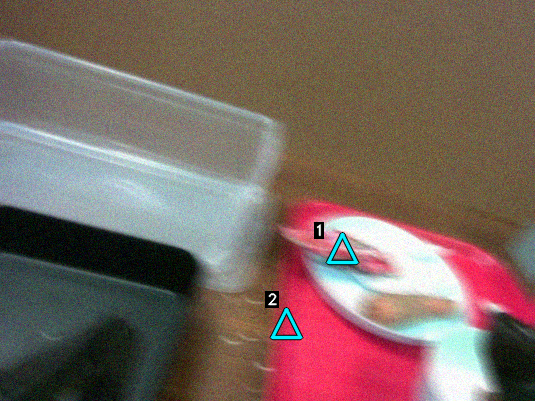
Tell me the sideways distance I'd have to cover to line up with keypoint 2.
left: 20 mm
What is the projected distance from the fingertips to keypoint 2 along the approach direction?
approx. 160 mm
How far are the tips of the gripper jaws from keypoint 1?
approx. 279 mm
